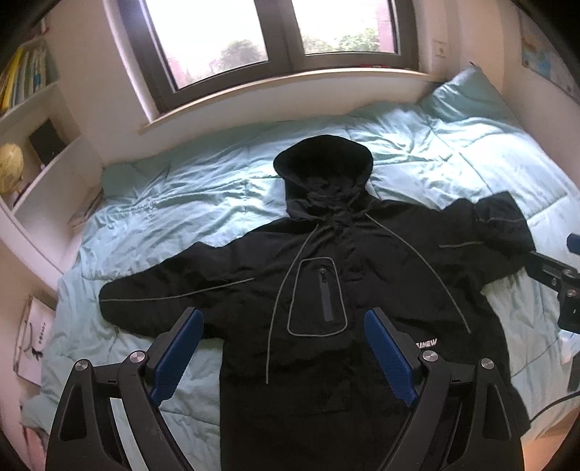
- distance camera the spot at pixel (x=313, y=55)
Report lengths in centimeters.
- 67.6 cm.
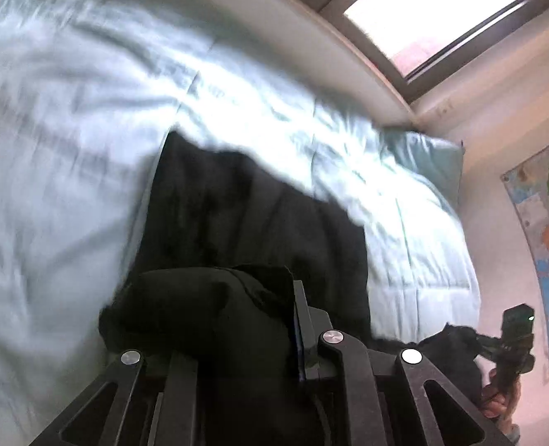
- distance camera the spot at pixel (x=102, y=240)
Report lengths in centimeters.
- 26.4 cm.
